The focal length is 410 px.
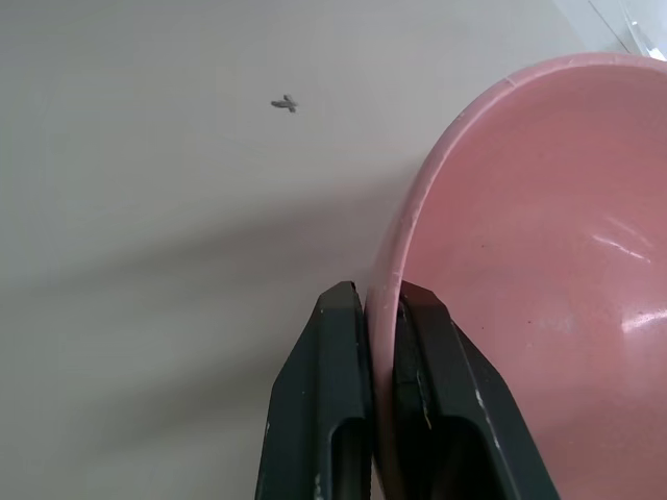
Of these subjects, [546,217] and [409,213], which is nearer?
[409,213]

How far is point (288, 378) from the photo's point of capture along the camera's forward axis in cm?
6.3

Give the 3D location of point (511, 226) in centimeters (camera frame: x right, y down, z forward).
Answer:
(5.5, -0.7, 12.2)

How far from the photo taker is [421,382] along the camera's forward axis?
63 millimetres

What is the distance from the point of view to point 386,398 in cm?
6.5

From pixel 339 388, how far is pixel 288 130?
0.107 m

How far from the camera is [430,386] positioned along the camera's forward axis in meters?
0.060

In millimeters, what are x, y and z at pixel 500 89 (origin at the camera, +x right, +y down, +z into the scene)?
(32, -30, 75)

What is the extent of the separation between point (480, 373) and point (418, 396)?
10 mm

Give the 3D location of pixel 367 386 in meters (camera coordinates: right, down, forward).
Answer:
(0.006, 0.021, 0.062)

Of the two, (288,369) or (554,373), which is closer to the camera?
(288,369)

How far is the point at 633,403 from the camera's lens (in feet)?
0.432

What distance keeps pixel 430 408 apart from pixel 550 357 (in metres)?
0.088

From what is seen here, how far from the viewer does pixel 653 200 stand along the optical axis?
0.422 feet

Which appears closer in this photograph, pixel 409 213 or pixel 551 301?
pixel 409 213

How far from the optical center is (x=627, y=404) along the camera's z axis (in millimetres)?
132

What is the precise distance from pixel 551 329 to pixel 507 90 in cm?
8.5

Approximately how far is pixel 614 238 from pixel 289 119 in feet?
0.381

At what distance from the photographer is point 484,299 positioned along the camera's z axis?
122 millimetres

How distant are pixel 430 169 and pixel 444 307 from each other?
2.5cm

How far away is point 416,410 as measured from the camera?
6.2 cm
